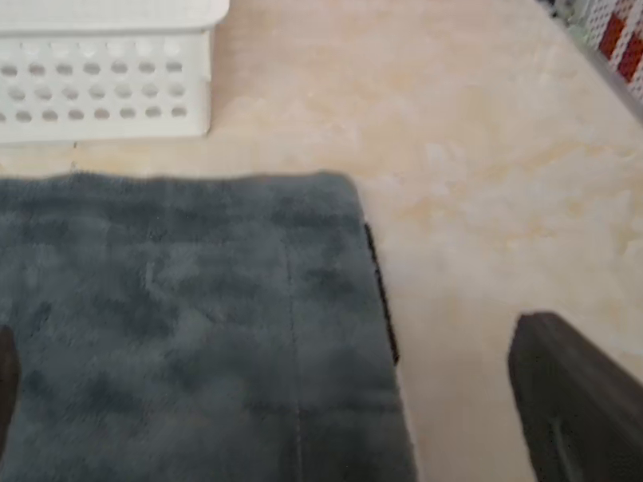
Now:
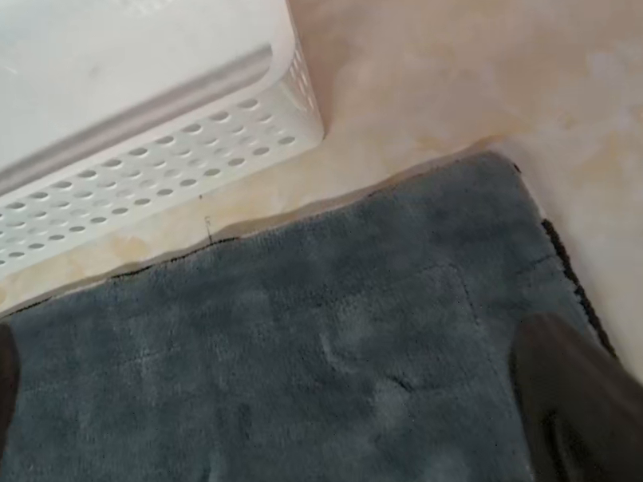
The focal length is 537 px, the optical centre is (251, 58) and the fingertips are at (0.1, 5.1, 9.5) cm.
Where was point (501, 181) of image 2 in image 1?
[342, 188]
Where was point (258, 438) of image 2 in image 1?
[49, 333]
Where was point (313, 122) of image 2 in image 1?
[205, 112]
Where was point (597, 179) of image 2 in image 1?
[411, 219]
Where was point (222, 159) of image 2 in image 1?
[117, 104]
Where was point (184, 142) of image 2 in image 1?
[93, 66]
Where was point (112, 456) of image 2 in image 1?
out of view
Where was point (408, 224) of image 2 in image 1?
[257, 201]
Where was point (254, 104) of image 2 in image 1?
[175, 49]
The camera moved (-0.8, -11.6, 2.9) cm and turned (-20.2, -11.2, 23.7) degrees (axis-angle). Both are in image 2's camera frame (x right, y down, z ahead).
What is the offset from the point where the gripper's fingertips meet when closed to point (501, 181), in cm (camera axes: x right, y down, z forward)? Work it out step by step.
Match in image 1: (342, 188)
Lens distortion: small
Corrected for the turn = (342, 188) rotated by (20.2, 11.2, -23.7) degrees = (460, -70)
Shift in y = -70 − 181 = -251 px
Pixels from centre = -70 − 58 = -128 px
Depth = (focal length × move down − pixels from centre × move ahead) ÷ shift = (537 × (-11.6) − (-128) × 2.9) ÷ (-251) = (-6229.2 − (-371.2)) ÷ (-251) = -5858 ÷ (-251) = 23.3 cm
Right of the camera ≈ 10.9 cm
Down from the camera ≈ 5.0 cm
From the fingertips = (right, down, depth) − fingertips = (10.9, 5.0, 23.3) − (0.1, 5.1, 9.5) = (10.8, -0.1, 13.8) cm
Would closing now pinch that exact spot? no
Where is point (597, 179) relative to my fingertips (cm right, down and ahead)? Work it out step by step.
Match in image 1: (411, 219)
Lens distortion: small
Corrected for the turn = (411, 219) rotated by (20.2, 11.2, -23.7) degrees = (544, -70)
Shift in y = -70 − 179 = -249 px
Pixels from centre = -70 − 58 = -128 px
Depth = (focal length × move down − pixels from centre × move ahead) ÷ shift = (537 × (-11.6) − (-128) × 2.9) ÷ (-249) = (-6229.2 − (-371.2)) ÷ (-249) = -5858 ÷ (-249) = 23.5 cm
Right of the camera ≈ 15.2 cm
Down from the camera ≈ 4.9 cm
From the fingertips = (right, down, depth) − fingertips = (15.2, 4.9, 23.5) − (0.1, 5.1, 9.5) = (15.1, -0.2, 14.0) cm
Would closing now pinch that exact spot? no
